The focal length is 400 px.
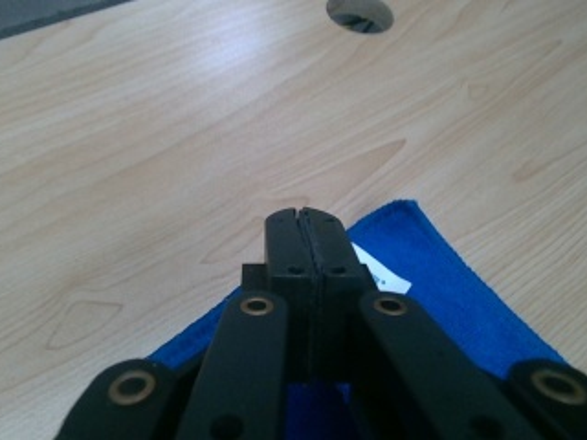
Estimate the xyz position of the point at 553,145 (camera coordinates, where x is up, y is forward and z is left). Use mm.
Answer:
(44, 249, -153)

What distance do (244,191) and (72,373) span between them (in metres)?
0.107

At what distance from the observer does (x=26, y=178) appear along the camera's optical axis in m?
0.179

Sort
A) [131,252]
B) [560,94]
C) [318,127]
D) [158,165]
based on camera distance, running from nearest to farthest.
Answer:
1. [131,252]
2. [158,165]
3. [318,127]
4. [560,94]

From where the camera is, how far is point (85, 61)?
0.223 metres

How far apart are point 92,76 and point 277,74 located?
108 millimetres

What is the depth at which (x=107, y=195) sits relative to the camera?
18.2 centimetres

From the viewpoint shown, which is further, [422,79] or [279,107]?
[422,79]

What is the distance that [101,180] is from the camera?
0.186 m

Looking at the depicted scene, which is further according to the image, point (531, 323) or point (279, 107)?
point (279, 107)

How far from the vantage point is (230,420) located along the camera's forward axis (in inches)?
1.90

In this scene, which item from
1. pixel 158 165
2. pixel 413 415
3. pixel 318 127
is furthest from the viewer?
pixel 318 127

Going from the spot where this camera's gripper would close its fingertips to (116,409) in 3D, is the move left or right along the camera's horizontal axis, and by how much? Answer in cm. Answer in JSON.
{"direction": "left", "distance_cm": 2.3}

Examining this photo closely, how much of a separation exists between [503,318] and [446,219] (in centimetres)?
5.3

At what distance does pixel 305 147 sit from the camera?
0.217 m

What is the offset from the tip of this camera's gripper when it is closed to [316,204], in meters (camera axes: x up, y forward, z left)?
(0.015, 0.086, -0.011)

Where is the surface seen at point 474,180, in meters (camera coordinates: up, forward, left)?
(0.021, 0.224, -0.097)

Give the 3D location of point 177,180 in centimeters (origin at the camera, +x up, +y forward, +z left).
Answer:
(2.0, 19.3, 5.8)

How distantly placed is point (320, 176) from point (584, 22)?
0.895 feet

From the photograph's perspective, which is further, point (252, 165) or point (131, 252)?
point (252, 165)

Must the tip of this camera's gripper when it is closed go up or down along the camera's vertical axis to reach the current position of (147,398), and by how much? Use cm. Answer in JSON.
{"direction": "down", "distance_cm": 1.8}

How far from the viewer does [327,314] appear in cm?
8.2

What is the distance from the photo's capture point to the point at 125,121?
0.206 metres

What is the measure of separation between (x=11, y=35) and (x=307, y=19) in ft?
0.620

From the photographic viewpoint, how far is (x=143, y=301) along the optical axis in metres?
0.161

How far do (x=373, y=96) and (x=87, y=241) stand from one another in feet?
0.592

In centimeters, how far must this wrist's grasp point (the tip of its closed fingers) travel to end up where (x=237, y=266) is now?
6.8
